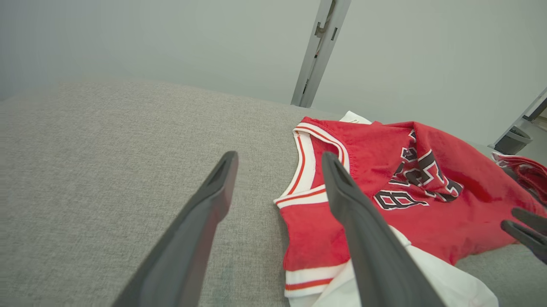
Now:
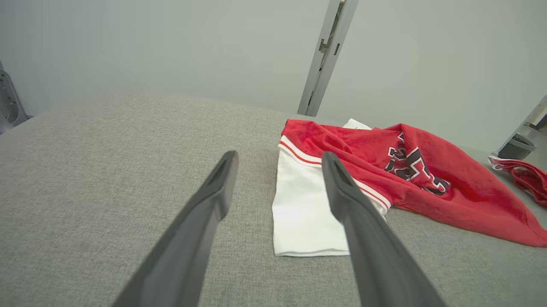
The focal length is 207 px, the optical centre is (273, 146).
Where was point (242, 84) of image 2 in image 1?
[231, 71]
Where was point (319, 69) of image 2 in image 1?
[315, 55]
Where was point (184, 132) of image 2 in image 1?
[158, 127]
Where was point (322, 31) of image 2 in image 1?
[319, 14]
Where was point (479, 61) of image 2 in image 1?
[482, 49]
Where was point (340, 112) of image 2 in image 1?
[337, 104]
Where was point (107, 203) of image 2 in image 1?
[55, 219]
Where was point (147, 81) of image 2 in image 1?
[128, 67]
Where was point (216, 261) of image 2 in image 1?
hidden
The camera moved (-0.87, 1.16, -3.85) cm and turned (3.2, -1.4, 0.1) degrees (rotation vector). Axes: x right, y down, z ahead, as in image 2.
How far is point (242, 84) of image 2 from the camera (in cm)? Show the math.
Match in image 1: (231, 71)
Lens distortion: small
Corrected for the turn = (231, 71) rotated by (-3.2, 1.4, -0.1) degrees = (237, 84)
Shift in x = 237 - 242 = -5 px, too small to triangulate
Depth ~ 69.8 cm
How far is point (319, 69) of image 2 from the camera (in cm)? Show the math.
Match in image 1: (315, 55)
Lens distortion: small
Corrected for the turn = (315, 55) rotated by (-3.2, 1.4, -0.1) degrees = (319, 68)
Shift in y = 68 - 69 = -1 px, too small to triangulate
Depth ~ 69.6 cm
